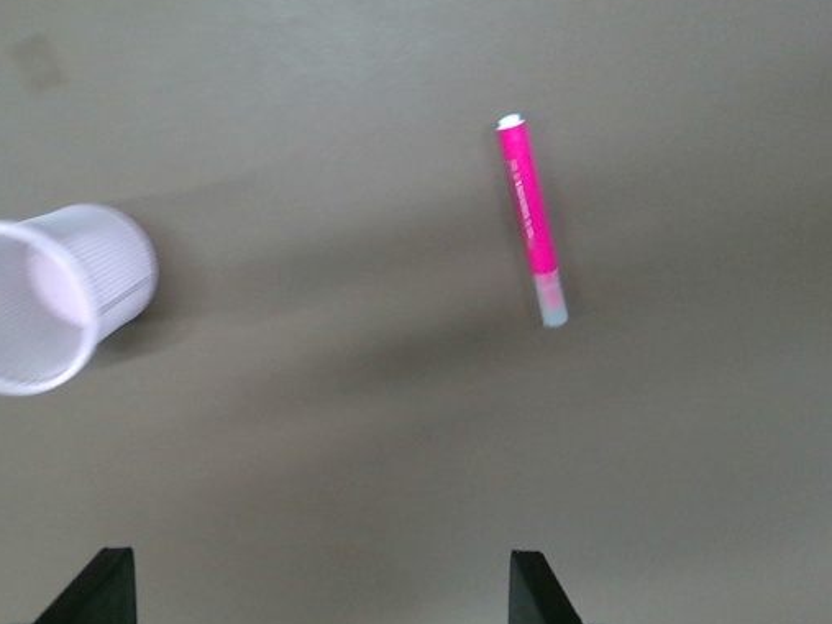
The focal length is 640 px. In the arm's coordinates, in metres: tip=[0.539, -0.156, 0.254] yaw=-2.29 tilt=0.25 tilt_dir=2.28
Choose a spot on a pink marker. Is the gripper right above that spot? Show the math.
Pink marker: pixel (517, 156)
Going straight down, the gripper lands at: (361, 289)
Error right in the image ≈ 0.093 m
Error up in the image ≈ 0.082 m
Image right, in the arm's axes = (cos(yaw), sin(yaw)) = (cos(-2.29), sin(-2.29)) = (-0.659, -0.752)
Image up, in the arm's axes = (-sin(yaw), cos(yaw)) = (0.752, -0.659)
Move = error right * image right + error up * image up = 0.093 * (-0.659, -0.752) + 0.082 * (0.752, -0.659) = (0.000, -0.124) m
New position = tip + move = (0.539, -0.156) + (0.000, -0.124) = (0.539, -0.280) m
Distance to move = sqrt(0.000^2 + (-0.124)^2) = 0.124 m
Lined up (within 0.02 m)? 0.124 >= 0.02, so no
